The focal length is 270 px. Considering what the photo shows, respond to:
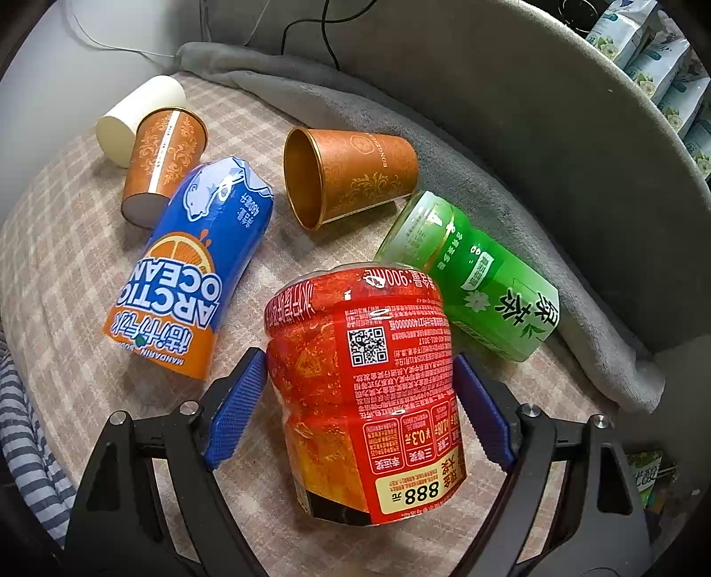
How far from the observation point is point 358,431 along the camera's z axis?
7.6 cm

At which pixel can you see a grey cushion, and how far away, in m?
[511,133], 0.173 m

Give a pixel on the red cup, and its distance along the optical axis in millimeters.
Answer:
(365, 377), 81 millimeters

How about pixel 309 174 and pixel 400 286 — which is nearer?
pixel 400 286

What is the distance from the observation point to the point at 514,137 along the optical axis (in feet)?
0.571

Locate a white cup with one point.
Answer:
[138, 115]

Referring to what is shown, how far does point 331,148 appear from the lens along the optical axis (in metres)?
0.148

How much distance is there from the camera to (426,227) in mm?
136

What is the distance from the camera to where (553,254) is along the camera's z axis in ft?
0.571

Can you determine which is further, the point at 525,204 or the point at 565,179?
the point at 525,204

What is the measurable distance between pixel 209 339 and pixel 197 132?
173 millimetres

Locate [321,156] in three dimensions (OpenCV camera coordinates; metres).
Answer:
(-0.021, -0.071, 0.143)

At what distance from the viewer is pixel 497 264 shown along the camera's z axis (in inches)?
5.39

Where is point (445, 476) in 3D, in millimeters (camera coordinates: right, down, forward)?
(31, 69, 75)

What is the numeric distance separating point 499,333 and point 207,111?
1.214 feet

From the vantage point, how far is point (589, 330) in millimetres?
159

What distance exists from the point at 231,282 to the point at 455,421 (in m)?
0.126

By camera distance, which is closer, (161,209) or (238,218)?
(238,218)

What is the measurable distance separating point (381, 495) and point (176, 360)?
0.326ft

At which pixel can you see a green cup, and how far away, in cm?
[471, 275], 13.4 cm

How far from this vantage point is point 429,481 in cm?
7.1
